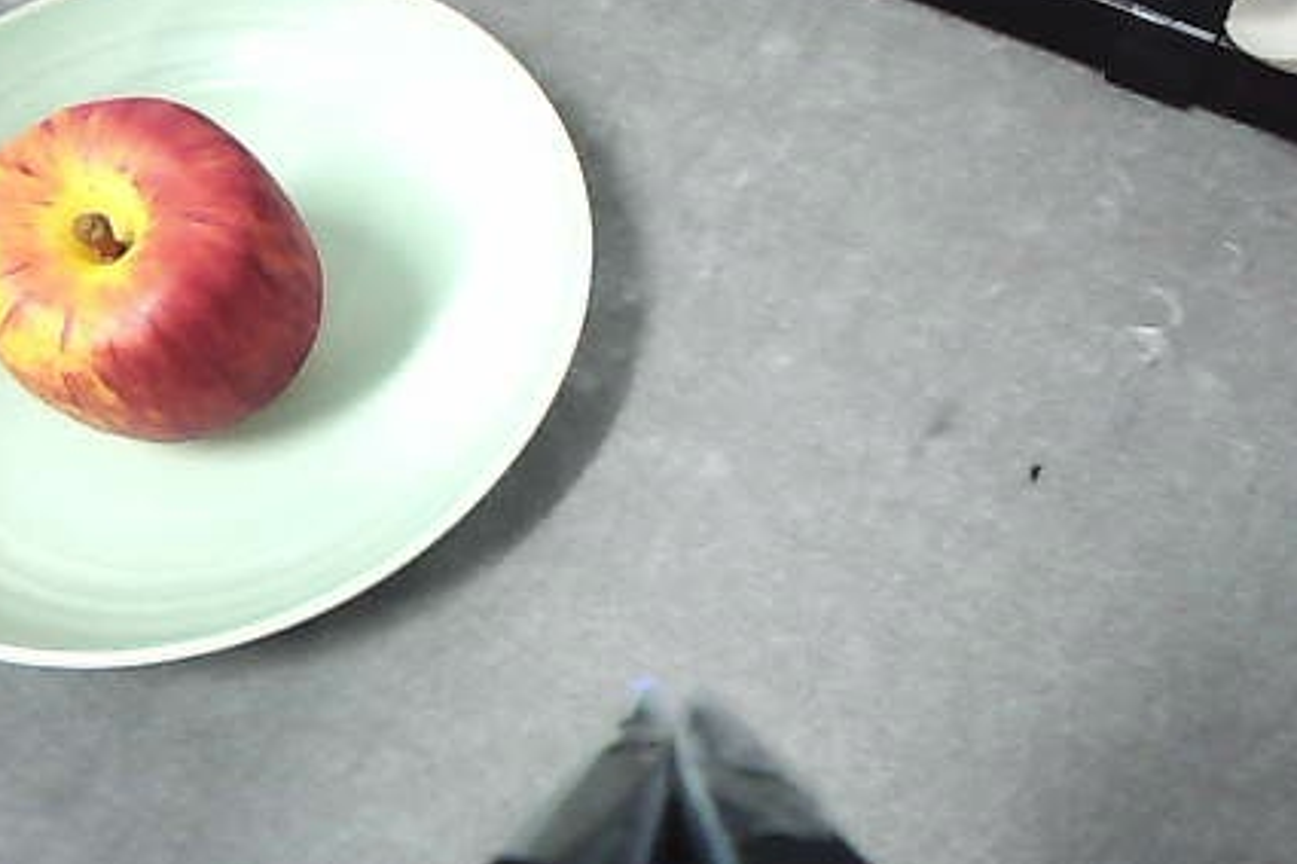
Which is shorter in length in real life, the plate at x=16, y=532 or the apple?
Answer:
the apple
the spot where the plate at x=16, y=532 is: what camera-relative move (left/right, up/down, forward/back) gets the apple at x=138, y=270 there? Use centimeters.
Answer:
left by 4.3 cm; down by 5.4 cm; forward by 4.1 cm
